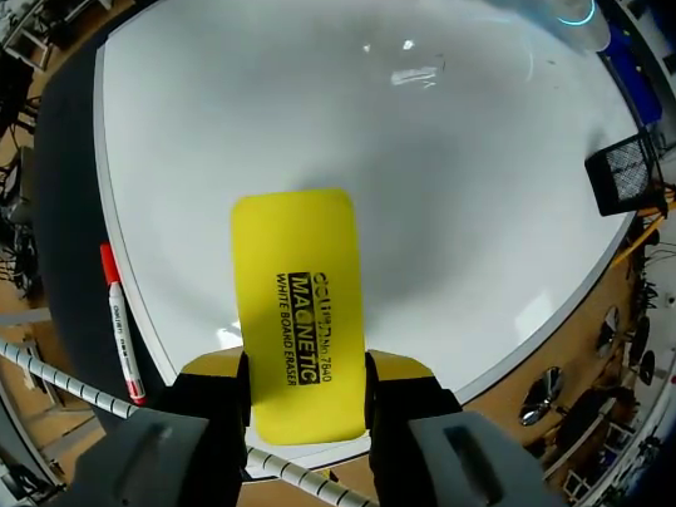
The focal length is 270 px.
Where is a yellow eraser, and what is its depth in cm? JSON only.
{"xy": [294, 239], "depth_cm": 9.9}
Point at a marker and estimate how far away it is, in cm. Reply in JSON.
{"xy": [109, 269], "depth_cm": 18.7}
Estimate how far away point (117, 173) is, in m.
0.197
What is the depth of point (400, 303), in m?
0.173
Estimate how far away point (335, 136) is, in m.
0.185
